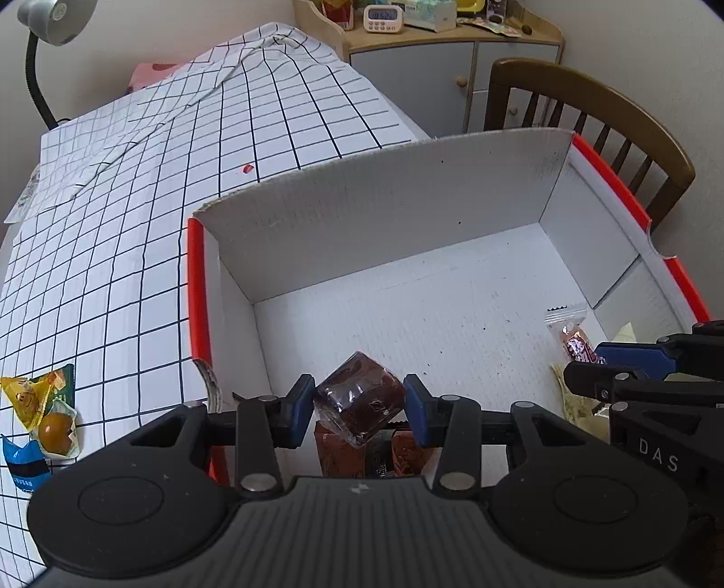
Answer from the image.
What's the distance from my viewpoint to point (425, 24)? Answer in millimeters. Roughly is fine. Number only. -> 509
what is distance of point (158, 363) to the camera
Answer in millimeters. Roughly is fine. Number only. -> 248
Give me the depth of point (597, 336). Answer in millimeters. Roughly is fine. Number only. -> 227
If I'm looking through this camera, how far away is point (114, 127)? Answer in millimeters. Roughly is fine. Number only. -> 483
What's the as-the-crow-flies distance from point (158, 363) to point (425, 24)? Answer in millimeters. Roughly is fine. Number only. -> 737
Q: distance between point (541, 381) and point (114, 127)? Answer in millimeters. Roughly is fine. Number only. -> 797
